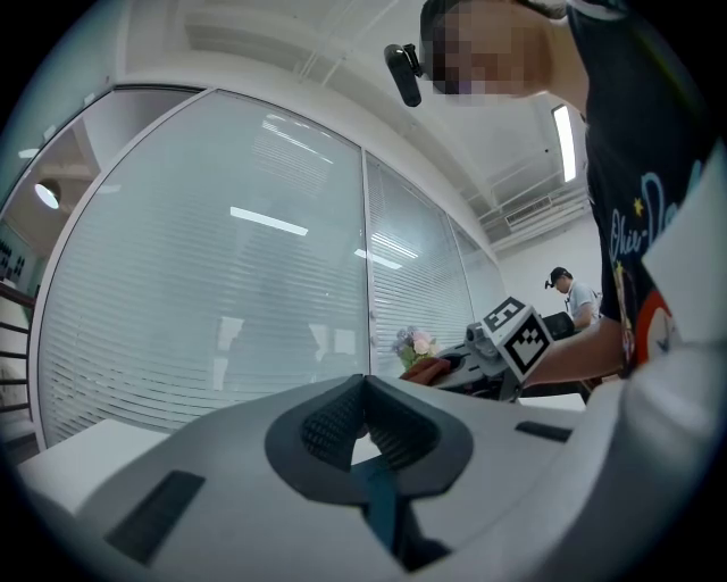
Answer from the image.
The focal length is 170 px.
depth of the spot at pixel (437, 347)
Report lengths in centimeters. 54.9 centimeters
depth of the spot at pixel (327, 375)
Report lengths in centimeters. 48.4 centimeters
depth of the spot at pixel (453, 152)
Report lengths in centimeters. 197.1 centimeters
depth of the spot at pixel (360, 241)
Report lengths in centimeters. 75.1 centimeters
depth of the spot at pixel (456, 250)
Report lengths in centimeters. 151.7 centimeters
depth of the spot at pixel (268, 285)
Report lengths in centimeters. 46.5 centimeters
